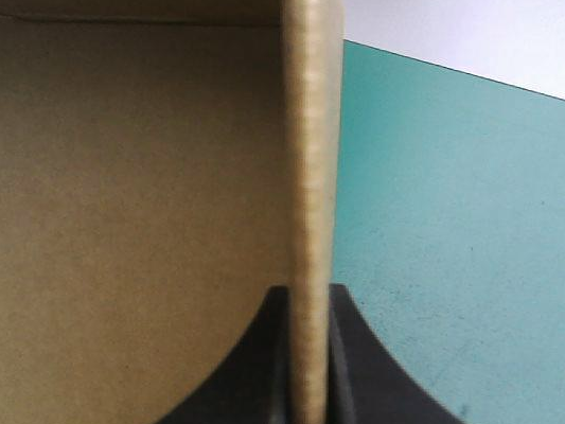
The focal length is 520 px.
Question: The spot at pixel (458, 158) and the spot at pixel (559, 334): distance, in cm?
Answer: 19.6

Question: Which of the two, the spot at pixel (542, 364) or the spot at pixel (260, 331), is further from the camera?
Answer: spot at pixel (542, 364)

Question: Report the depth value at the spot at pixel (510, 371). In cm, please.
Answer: 44.2

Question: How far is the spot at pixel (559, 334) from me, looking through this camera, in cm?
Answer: 45.1

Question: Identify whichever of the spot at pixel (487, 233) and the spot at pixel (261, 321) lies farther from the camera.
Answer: spot at pixel (487, 233)

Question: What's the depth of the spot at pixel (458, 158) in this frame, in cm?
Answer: 54.9

